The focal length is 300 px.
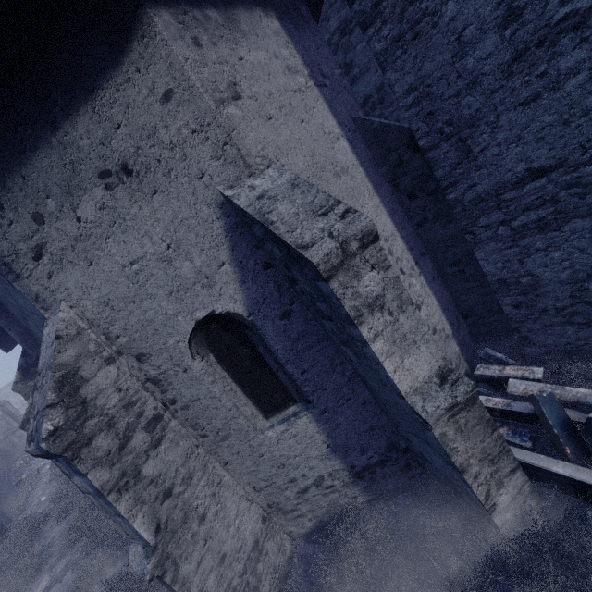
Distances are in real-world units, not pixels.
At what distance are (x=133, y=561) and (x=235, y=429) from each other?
6.00 ft

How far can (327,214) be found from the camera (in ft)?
9.11

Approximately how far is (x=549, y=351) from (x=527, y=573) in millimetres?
3043

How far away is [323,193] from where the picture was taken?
2.93 m

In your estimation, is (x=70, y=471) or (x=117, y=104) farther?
(x=70, y=471)

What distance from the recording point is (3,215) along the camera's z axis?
347cm

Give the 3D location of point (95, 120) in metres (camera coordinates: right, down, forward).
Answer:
(-2.12, -1.85, 3.13)

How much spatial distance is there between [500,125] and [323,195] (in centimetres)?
256

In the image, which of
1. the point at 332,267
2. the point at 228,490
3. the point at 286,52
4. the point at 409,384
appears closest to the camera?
the point at 332,267

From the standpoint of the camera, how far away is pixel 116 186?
3.34 meters

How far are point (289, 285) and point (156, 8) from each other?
3051 millimetres

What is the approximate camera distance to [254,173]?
3.25 meters

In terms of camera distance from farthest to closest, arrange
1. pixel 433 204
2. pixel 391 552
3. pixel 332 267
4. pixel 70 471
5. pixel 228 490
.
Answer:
pixel 433 204 > pixel 228 490 > pixel 391 552 > pixel 70 471 > pixel 332 267

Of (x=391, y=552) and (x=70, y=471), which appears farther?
(x=391, y=552)

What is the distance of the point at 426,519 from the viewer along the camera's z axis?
12.5ft

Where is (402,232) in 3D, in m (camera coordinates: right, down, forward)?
(1.81, -1.08, 5.03)

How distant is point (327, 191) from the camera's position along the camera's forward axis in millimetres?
3982

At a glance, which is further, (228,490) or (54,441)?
(228,490)

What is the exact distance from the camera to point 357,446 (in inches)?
173

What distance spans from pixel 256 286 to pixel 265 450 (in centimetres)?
258

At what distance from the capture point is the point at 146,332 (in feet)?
12.8

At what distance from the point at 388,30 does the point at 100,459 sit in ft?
20.2

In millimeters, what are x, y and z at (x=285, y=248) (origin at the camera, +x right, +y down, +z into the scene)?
(-102, -455, 2828)
